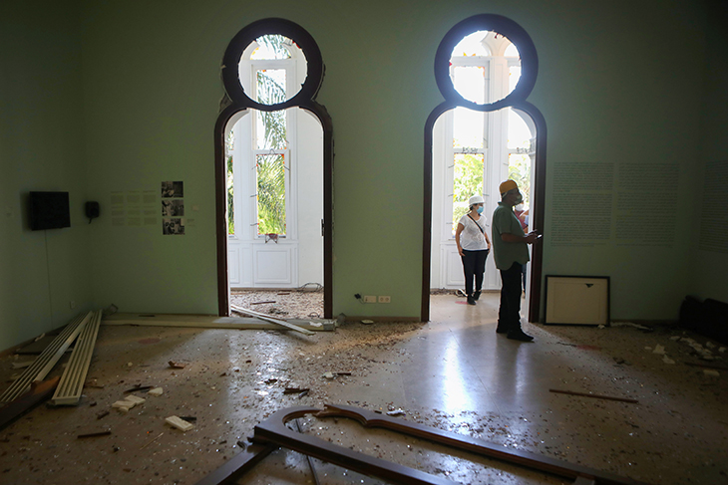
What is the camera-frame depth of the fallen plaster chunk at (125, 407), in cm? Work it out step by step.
Opposite edges: (111, 405), (135, 406)
Actual size across the view: about 16.2 cm
Size in pixels = sqrt((135 - 111)^2 + (406 - 405)^2) = 24 px
Focal length: about 430 px
Distance from the camera = focal length * actual size / size in pixels = 430 * 16.2 / 24 = 290.2 cm
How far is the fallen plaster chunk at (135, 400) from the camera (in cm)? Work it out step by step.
Opposite edges: (125, 396), (143, 402)
Actual size across the view: about 13.7 cm
Size in pixels = sqrt((143 - 125)^2 + (402 - 396)^2) = 19 px
Distance from the camera = focal length * actual size / size in pixels = 430 * 13.7 / 19 = 310.1 cm
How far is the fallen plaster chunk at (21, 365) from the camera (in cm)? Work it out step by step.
Opposite edges: (11, 364), (32, 362)
Actual size across the view: about 18.0 cm
Size in pixels = sqrt((32 - 11)^2 + (364 - 362)^2) = 21 px
Distance from the camera = focal length * actual size / size in pixels = 430 * 18.0 / 21 = 368.6 cm
